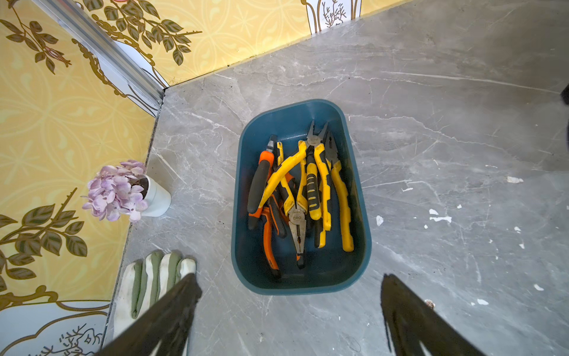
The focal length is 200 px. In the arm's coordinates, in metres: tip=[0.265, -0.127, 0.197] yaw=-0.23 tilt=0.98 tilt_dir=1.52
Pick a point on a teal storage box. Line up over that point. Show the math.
Teal storage box: pixel (335, 268)
Spot straight below the gripper: (318, 285)
Error right in the picture ≈ 0.015 m
Error up in the picture ≈ 0.018 m
Picture right, in the arm's axes = (cos(yaw), sin(yaw)) = (cos(-0.23), sin(-0.23)) = (0.974, -0.228)
Picture up, in the arm's axes = (-sin(yaw), cos(yaw)) = (0.228, 0.974)
Move = error right × picture right + error up × picture up = 0.015 × (0.974, -0.228) + 0.018 × (0.228, 0.974) = (0.019, 0.014) m
New position = tip + move = (0.265, -0.127) + (0.019, 0.014) = (0.284, -0.113) m
Length of the move = √(0.019² + 0.014²) = 0.024 m
Lined up to begin with (within 0.02 m)? 0.024 ≥ 0.02, so no
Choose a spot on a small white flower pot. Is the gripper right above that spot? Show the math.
Small white flower pot: pixel (158, 198)
Spot straight below the gripper: (318, 285)
Error right in the picture ≈ -0.284 m
Error up in the picture ≈ 0.132 m
Picture right, in the arm's axes = (cos(yaw), sin(yaw)) = (cos(-0.23), sin(-0.23)) = (0.974, -0.228)
Picture up, in the arm's axes = (-sin(yaw), cos(yaw)) = (0.228, 0.974)
Move = error right × picture right + error up × picture up = -0.284 × (0.974, -0.228) + 0.132 × (0.228, 0.974) = (-0.247, 0.193) m
New position = tip + move = (0.265, -0.127) + (-0.247, 0.193) = (0.018, 0.066) m
Length of the move = √((-0.247)² + 0.193²) = 0.313 m
Lined up (within 0.02 m)? 0.313 ≥ 0.02, so no
